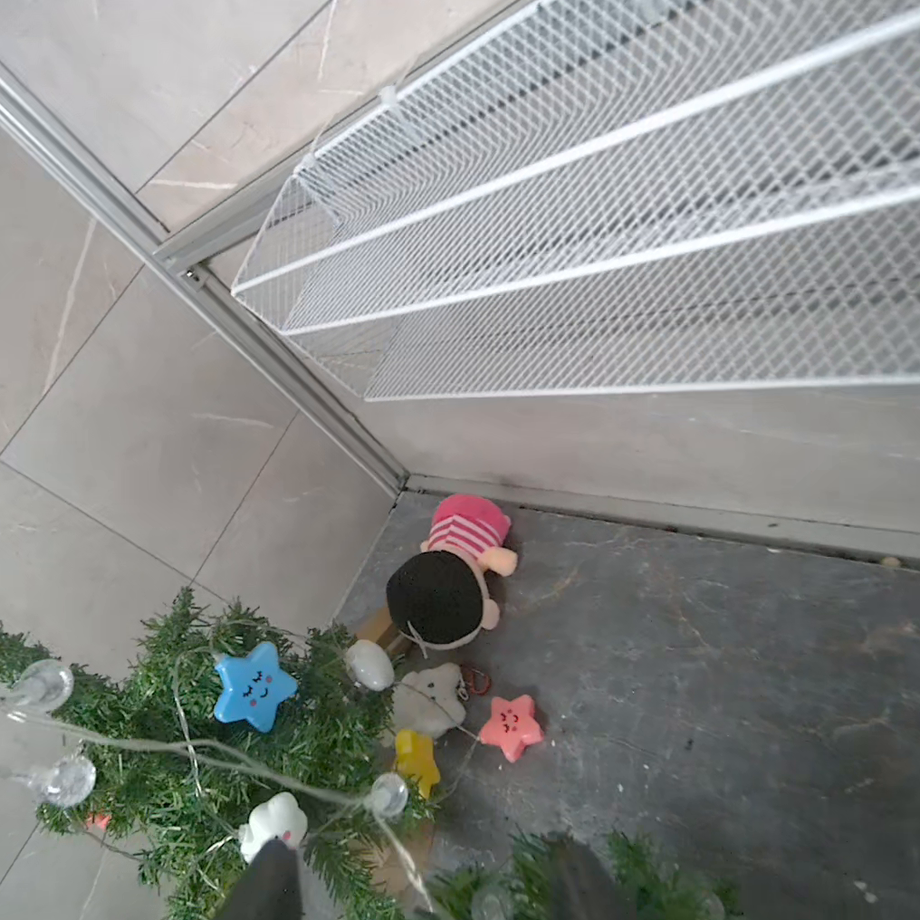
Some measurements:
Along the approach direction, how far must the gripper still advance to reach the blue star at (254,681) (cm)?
Close to 26.6 cm.
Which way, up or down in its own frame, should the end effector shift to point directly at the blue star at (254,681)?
Move down.
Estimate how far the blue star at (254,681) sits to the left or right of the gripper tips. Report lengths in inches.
Should be 4.9 in left.
